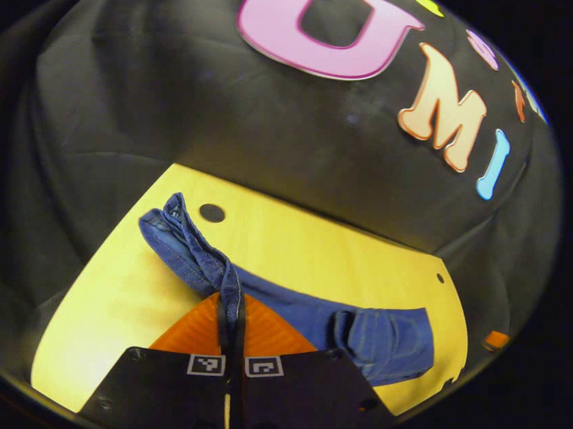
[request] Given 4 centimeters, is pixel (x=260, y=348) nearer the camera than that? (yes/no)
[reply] No
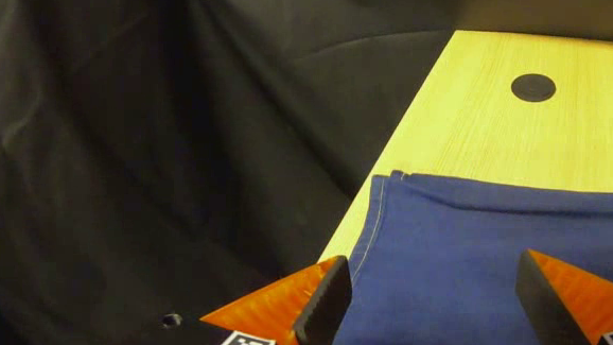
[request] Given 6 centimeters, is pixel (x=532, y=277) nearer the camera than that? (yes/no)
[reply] No
